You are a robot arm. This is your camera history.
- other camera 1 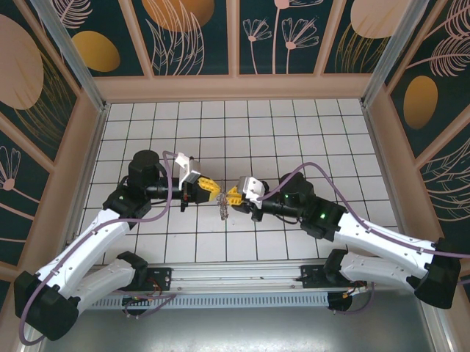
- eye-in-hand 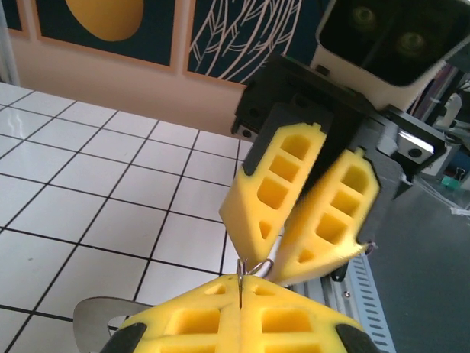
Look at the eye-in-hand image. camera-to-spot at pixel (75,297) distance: 35.1 cm
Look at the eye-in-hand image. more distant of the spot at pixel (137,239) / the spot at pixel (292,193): the spot at pixel (137,239)
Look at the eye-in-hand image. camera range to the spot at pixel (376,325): 40.6 cm
